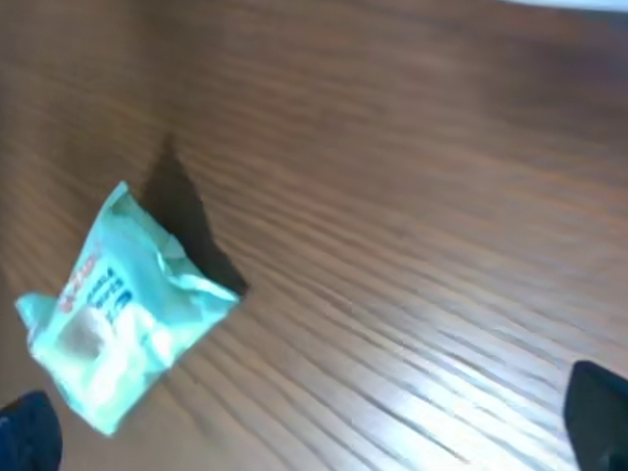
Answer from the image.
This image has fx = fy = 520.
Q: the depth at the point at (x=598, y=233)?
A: Roughly 14.3 cm
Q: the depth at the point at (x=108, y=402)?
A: Roughly 24.3 cm
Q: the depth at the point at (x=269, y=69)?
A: Roughly 20.1 cm
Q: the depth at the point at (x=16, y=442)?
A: Roughly 7.5 cm
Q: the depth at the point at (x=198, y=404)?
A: Roughly 24.4 cm
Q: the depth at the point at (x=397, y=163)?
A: Roughly 17.4 cm
